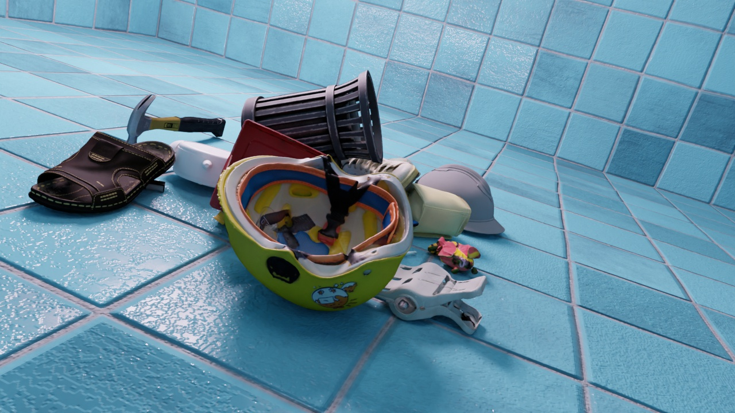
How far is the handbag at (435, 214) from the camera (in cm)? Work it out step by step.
Edge pixels: (411, 209), (471, 209)
True size across the line of sight ≈ 11.7 cm
Apparent size = 471 − 411 = 60 px
Focal length ≈ 530 px
Depth = focal length × true size / apparent size = 530 × 11.7 / 60 = 103.3 cm
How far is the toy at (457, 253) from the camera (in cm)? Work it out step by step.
Edge pixels: (427, 249), (473, 262)
True size across the line of sight ≈ 8.3 cm
Apparent size = √((473 − 427)² + (262 − 249)²) = 48 px
Depth = focal length × true size / apparent size = 530 × 8.3 / 48 = 91.6 cm
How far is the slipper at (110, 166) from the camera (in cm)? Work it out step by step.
Edge pixels: (45, 170), (162, 190)
True size across the line of sight ≈ 18.1 cm
Apparent size = √((162 − 45)² + (190 − 170)²) = 119 px
Depth = focal length × true size / apparent size = 530 × 18.1 / 119 = 80.6 cm
